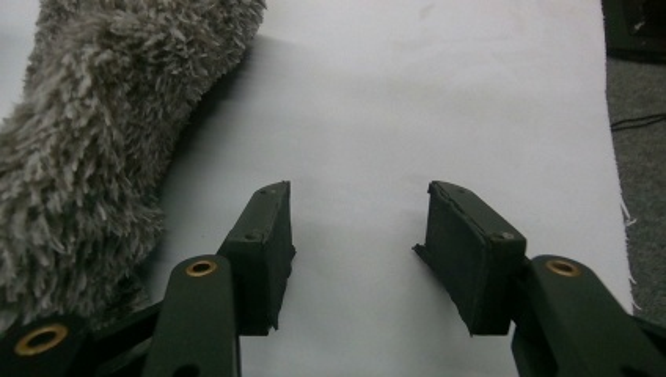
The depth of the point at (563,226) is 114 millimetres.
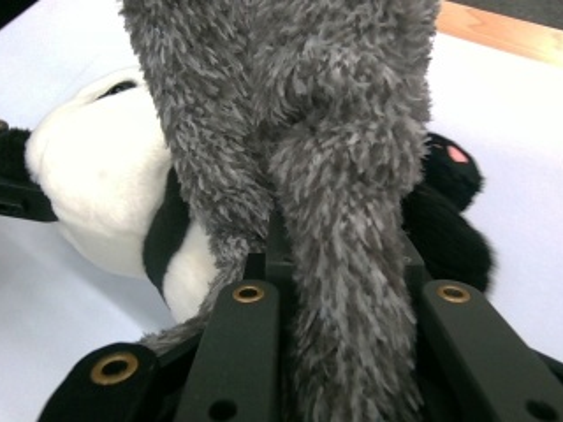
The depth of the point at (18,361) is 260 millimetres.
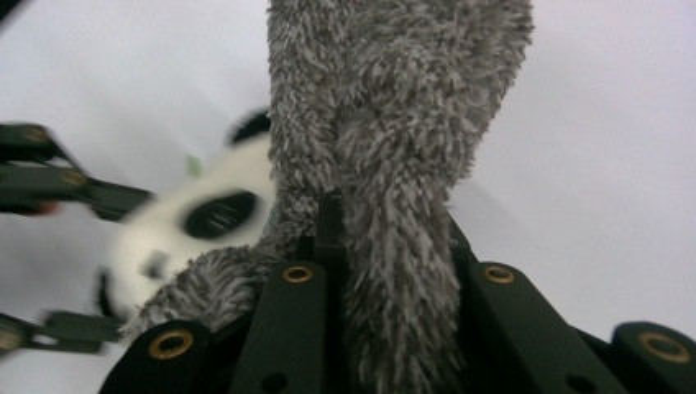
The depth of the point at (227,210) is 127 millimetres.
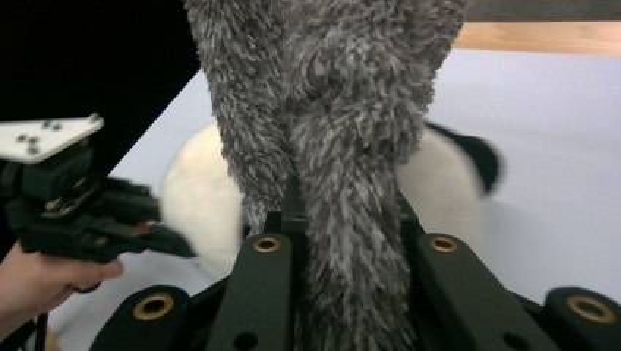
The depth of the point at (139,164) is 493 millimetres.
